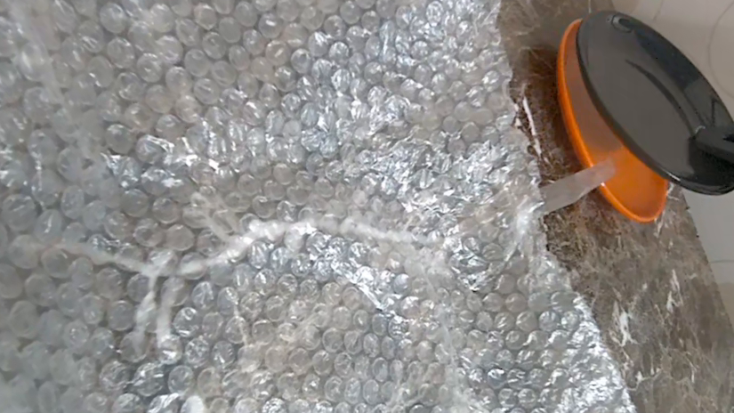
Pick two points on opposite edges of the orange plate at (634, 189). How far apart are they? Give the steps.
Real size ≈ 13.6 cm
Opposite edges: (559, 55), (651, 222)
Size in pixels = √((651 - 559)² + (222 - 55)²) = 191 px
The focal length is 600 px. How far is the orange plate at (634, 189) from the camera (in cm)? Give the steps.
Depth = focal length × real size / size in pixels = 600 × 13.6 / 191 = 42.7 cm
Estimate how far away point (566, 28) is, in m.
0.432
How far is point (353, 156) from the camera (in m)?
0.275
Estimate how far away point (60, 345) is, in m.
0.174
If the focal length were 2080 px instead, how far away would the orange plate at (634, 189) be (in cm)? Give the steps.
Depth = focal length × real size / size in pixels = 2080 × 13.6 / 191 = 148.1 cm
